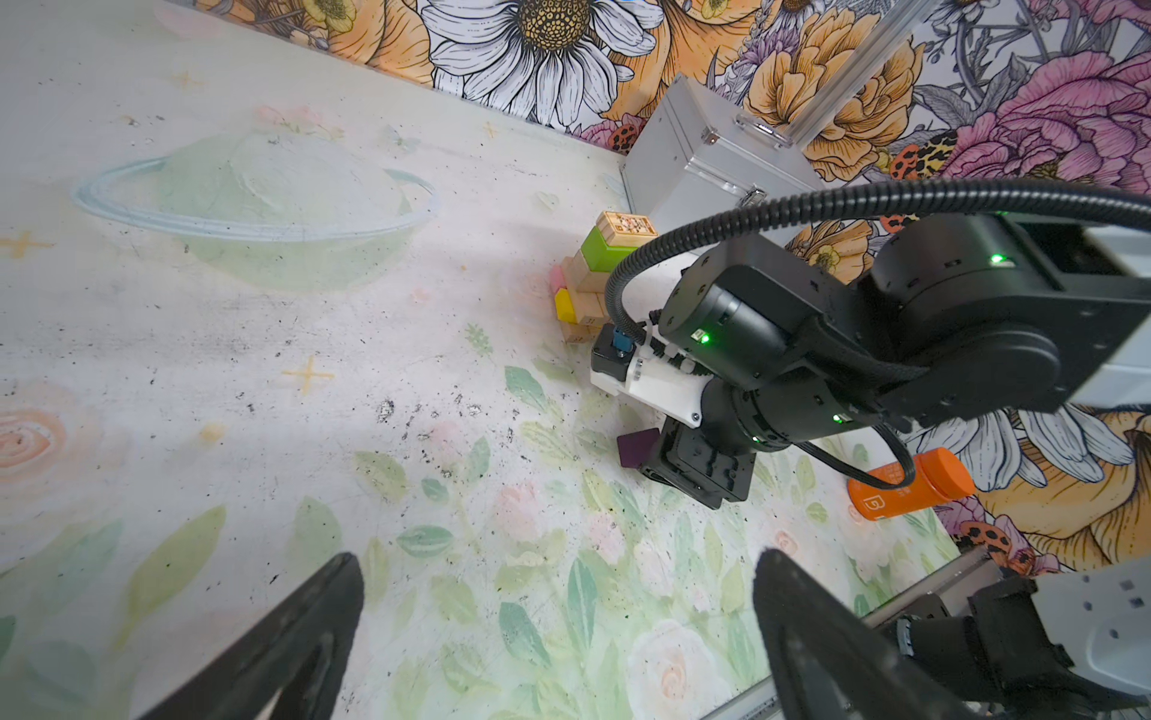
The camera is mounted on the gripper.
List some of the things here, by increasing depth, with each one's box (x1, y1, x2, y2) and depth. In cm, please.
- wooden block: [597, 212, 658, 248]; 37.1 cm
- green block: [581, 227, 637, 272]; 38.5 cm
- wooden block: [562, 251, 611, 293]; 41.2 cm
- wooden block: [555, 289, 578, 324]; 42.2 cm
- orange bottle: [848, 448, 975, 521]; 43.9 cm
- silver metal case: [623, 76, 825, 232]; 52.4 cm

